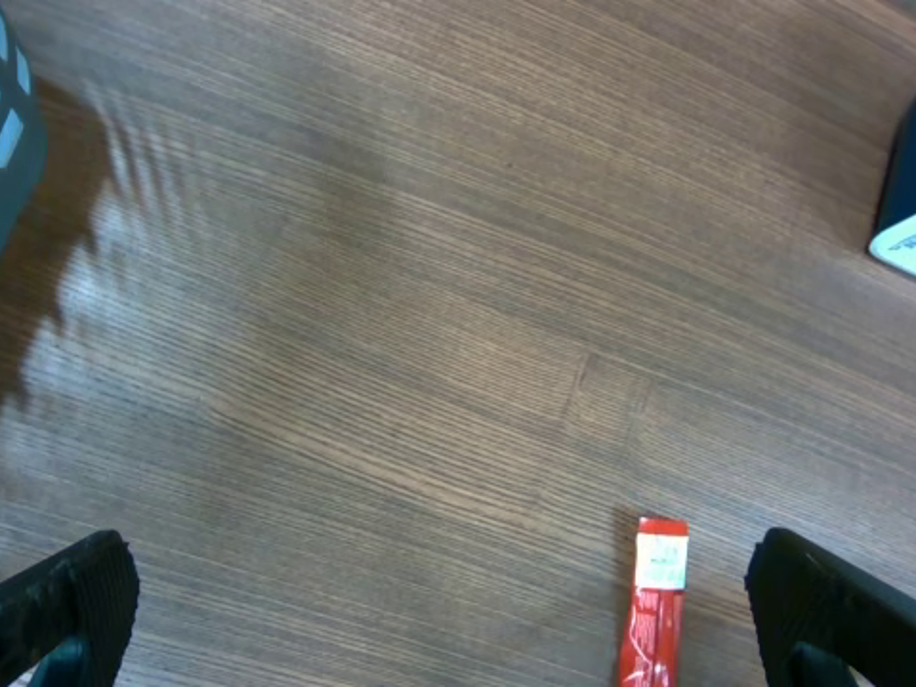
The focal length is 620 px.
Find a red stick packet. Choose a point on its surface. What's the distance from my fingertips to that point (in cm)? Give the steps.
Where the fingertips would meet: at (439, 564), depth ≈ 9.5 cm
Red stick packet: at (663, 535), depth ≈ 31.0 cm
Ahead = object depth - fingertip depth = 31.0 - 9.5 = 21.5 cm
Right of the fingertips ≈ 11.0 cm
Down from the fingertips ≈ 6.2 cm
Straight-line distance = √(ahead² + right² + down²) = √(21.5² + 11.0² + 6.2²) = 24.9 cm
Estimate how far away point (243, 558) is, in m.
0.277
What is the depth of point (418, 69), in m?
0.322
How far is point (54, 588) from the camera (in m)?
0.076
